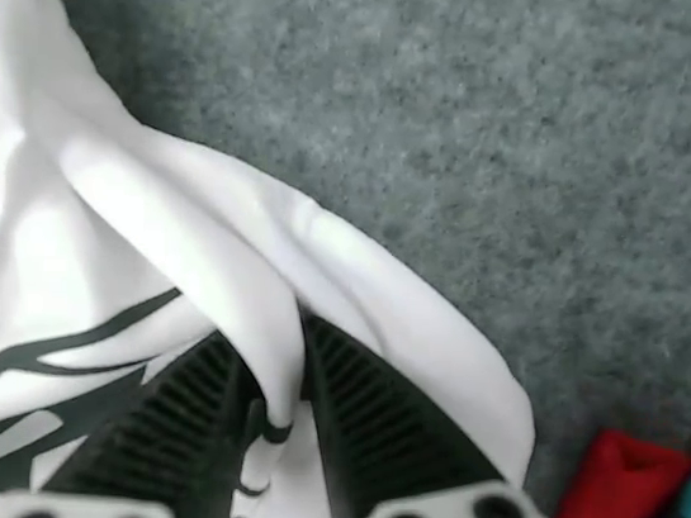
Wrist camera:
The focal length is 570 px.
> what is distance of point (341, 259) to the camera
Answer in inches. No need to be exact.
5 inches.
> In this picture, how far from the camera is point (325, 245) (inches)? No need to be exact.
5 inches.
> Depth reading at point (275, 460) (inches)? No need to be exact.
5 inches.
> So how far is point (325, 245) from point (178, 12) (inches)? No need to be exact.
2 inches.
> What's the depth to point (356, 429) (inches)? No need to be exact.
4 inches.
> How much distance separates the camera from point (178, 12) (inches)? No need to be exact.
4 inches.
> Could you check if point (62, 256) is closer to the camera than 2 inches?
No.
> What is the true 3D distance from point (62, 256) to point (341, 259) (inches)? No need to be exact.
2 inches.
